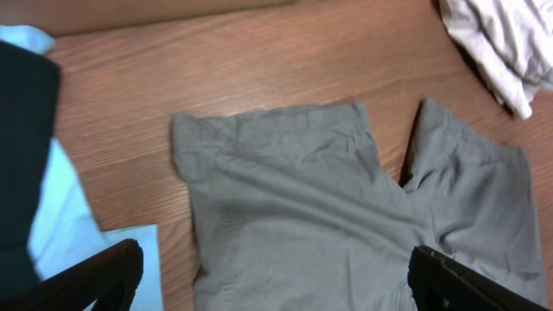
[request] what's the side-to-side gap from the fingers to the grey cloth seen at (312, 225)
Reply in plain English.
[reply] The left/right gap between the gripper fingers and the grey cloth seen at (312, 225) measures 4.8cm right.
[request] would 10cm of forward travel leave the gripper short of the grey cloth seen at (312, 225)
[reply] Yes
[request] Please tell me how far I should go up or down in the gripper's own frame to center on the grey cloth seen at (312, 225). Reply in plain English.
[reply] The gripper's vertical error to the grey cloth seen at (312, 225), expressed in its own frame, is 18.3cm down.
